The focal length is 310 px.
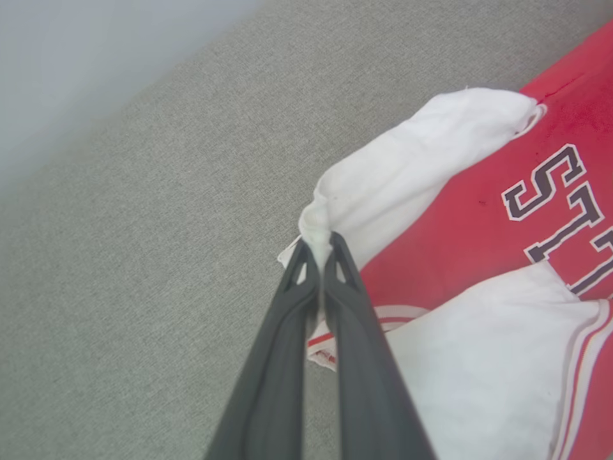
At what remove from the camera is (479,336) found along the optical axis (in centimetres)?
18.1

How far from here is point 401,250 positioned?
20.8 cm

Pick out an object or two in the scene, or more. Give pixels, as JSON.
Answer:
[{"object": "white sleeve", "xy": [424, 154]}]

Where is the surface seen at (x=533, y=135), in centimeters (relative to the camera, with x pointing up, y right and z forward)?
(6.8, 16.5, 20.6)

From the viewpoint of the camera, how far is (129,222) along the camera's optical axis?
10.52 inches

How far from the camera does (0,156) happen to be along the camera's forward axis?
43.1 cm

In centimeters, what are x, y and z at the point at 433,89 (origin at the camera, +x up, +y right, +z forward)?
(11.5, 10.3, 23.9)

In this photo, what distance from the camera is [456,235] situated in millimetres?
204

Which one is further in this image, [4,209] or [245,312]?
[4,209]

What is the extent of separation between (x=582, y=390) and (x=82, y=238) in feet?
1.246

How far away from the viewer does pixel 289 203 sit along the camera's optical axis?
0.779 feet

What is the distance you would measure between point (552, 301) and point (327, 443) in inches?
6.48

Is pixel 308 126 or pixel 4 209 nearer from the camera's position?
pixel 308 126

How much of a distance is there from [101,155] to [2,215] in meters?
0.118

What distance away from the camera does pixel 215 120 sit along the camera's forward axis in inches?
11.03

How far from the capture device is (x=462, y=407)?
0.176 metres

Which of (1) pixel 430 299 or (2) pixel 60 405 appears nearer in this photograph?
(1) pixel 430 299

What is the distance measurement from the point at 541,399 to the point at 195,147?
0.310m
